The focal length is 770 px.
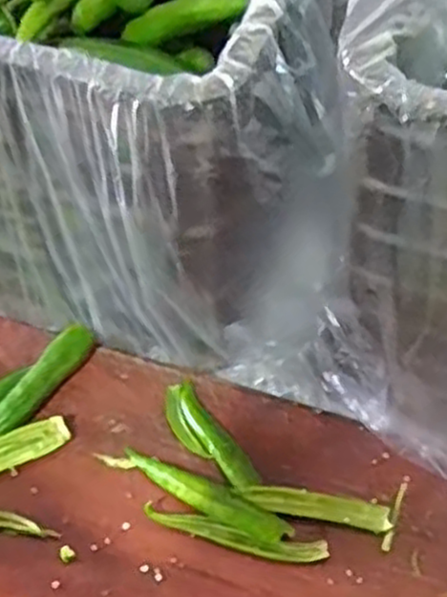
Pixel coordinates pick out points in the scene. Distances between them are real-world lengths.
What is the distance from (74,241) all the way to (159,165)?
0.14 m

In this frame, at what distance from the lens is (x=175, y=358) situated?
620 millimetres

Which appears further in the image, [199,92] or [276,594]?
[276,594]

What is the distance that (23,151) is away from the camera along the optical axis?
1.595ft

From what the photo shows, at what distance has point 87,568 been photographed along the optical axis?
1.672ft

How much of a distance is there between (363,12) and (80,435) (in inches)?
13.49

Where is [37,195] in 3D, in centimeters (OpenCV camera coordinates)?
(-11.7, -6.3, 51.7)

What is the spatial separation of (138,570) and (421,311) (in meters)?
0.26

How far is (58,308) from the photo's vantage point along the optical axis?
624 millimetres

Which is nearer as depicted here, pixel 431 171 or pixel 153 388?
pixel 431 171

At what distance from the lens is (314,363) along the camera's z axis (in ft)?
2.05

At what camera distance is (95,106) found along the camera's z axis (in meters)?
0.42

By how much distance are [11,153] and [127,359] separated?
0.19 m

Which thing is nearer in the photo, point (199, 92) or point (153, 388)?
point (199, 92)

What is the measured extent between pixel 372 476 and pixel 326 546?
6.8cm

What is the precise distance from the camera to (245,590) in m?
0.50

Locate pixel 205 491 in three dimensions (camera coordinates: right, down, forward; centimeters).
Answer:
(-1.3, 13.4, 52.6)

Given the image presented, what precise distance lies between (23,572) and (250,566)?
15.2cm

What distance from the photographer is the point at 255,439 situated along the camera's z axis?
573 millimetres

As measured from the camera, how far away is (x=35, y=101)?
0.45 m

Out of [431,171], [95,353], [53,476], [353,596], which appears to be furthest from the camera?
[95,353]

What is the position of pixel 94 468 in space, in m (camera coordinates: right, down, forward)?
(-0.094, 0.124, 0.558)

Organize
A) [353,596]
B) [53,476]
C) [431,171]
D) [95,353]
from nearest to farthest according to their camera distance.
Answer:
[431,171] → [353,596] → [53,476] → [95,353]
